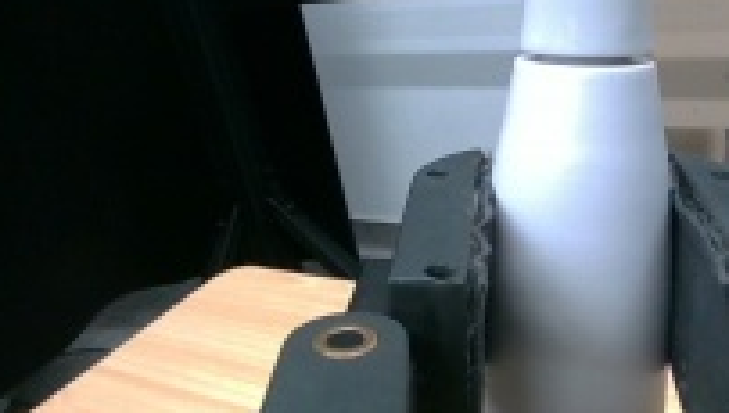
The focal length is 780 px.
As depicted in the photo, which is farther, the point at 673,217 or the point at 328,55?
the point at 328,55

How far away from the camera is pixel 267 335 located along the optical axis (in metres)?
0.56

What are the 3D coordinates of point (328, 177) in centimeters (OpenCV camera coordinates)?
(-6.4, -5.8, 158.3)

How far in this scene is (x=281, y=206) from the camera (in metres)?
1.59

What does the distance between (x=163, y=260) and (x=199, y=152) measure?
0.725 feet

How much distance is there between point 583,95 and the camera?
3.43 inches

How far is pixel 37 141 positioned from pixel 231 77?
0.34m

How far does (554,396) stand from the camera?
93mm

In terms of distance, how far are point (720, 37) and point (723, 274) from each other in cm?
129.1

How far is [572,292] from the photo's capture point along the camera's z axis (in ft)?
0.29

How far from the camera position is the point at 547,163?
89 millimetres

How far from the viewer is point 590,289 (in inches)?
3.52

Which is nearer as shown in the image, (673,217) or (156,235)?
(673,217)

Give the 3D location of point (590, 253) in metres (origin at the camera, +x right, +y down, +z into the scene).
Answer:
(0.026, 0.006, 0.089)

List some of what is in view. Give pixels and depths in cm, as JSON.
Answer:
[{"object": "toothbrush", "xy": [579, 260], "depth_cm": 8.9}]

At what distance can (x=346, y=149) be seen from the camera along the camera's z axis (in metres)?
1.73
